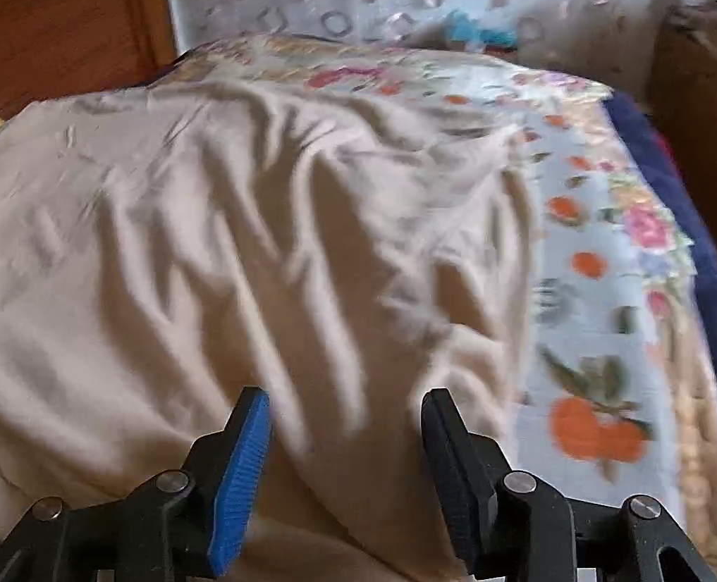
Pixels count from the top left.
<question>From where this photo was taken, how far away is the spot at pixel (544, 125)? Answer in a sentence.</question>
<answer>Seen from the camera, the spot at pixel (544, 125) lies at a depth of 34.9 centimeters.</answer>
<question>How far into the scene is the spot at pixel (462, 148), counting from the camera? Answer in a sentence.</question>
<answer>From where the picture was taken, the spot at pixel (462, 148) is about 29.8 centimeters away.</answer>
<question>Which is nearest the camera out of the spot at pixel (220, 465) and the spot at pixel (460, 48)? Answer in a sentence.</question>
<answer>Between the spot at pixel (220, 465) and the spot at pixel (460, 48), the lens is nearest to the spot at pixel (220, 465).</answer>
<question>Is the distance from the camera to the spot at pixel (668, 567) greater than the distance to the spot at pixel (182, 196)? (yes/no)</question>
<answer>no</answer>
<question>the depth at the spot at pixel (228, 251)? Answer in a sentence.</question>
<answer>The range from the camera to the spot at pixel (228, 251) is 22.6 centimeters.</answer>
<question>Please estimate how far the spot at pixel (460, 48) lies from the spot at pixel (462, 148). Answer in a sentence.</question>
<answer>The vector from the spot at pixel (460, 48) to the spot at pixel (462, 148) has a length of 161.6 centimeters.</answer>
